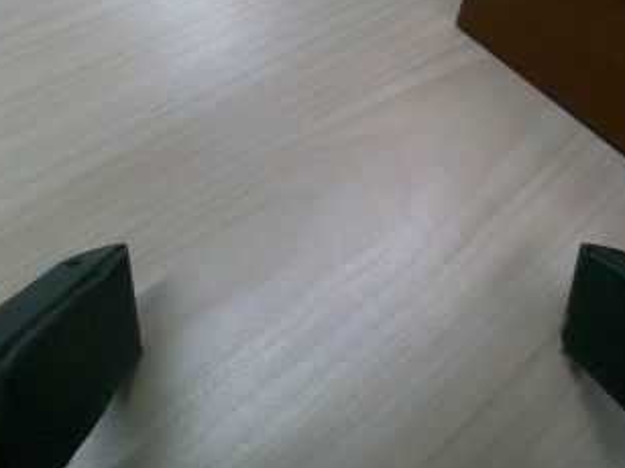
Q1. How far off is the point at (x=601, y=440) from whoever took this picture, in cm?
A1. Looks like 10.4 cm.

Q2. How far away from the viewer does the point at (x=603, y=43) sit, in cm?
A2. Around 12.5 cm.

Q3. Along the viewing direction, how far away is the point at (x=432, y=271), in cm?
A3. Somewhere near 12.0 cm.

Q4. Please report the distance between the lens and the point at (x=243, y=318). Report lengths in cm.
A4. Roughly 11.2 cm.

